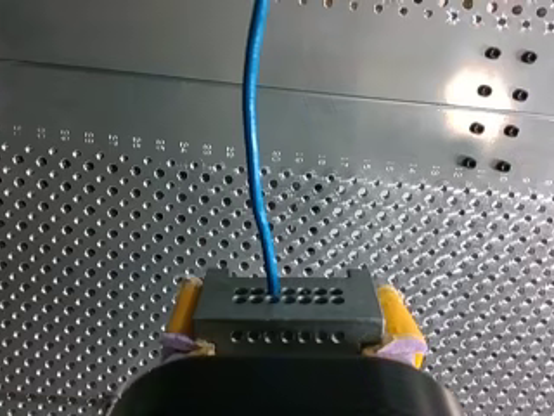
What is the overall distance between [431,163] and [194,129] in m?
0.21

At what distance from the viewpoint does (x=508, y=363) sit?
20.03 inches

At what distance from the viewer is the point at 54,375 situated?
51.2 cm

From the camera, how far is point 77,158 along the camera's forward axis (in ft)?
1.48

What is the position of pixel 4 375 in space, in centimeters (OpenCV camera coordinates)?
(-26.7, 16.4, 51.2)

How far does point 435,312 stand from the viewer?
493 mm

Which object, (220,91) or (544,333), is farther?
(544,333)

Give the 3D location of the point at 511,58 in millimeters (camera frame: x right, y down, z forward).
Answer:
(191, -122, 427)

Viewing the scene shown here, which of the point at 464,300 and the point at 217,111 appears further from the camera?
the point at 464,300

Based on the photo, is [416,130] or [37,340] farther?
[37,340]

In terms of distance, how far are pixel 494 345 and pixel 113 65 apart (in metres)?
0.43

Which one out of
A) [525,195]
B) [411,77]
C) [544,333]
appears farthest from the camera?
[544,333]

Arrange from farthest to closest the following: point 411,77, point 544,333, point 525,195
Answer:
point 544,333
point 525,195
point 411,77

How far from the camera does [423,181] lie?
1.499 ft

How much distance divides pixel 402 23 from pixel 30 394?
1.605 ft

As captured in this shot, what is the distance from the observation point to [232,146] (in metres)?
0.45

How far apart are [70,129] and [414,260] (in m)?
0.33

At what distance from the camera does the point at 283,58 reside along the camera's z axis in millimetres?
428

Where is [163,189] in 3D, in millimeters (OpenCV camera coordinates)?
(-99, -16, 459)

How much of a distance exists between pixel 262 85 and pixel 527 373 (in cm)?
38.0

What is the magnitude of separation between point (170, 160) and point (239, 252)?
0.10m

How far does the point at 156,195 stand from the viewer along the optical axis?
46.3 centimetres

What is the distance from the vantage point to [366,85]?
0.43 m
